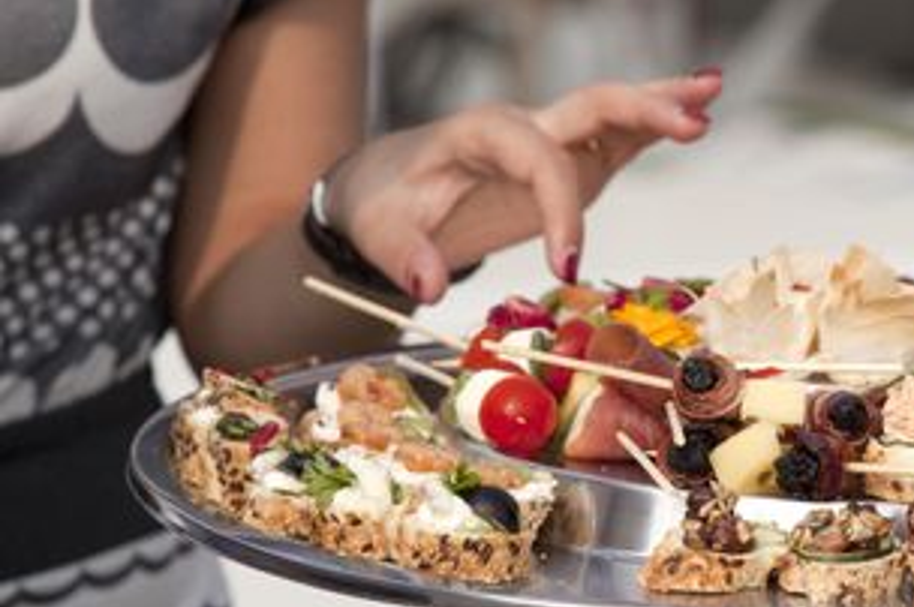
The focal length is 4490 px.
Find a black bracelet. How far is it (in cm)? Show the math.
Position in the image: (350, 250)
Edges: (302, 217), (452, 283)
Span in pixels = √((452 - 302)² + (283 - 217)²) = 164 px
Actual span ≈ 6.1 cm
Depth = focal length · actual span / span in pixels = 4490 · 6.1 / 164 = 167.0 cm
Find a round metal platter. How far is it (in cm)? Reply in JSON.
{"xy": [644, 515], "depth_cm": 139.8}
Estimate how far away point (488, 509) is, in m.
1.36
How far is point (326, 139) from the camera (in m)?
1.77
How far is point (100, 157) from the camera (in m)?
1.62
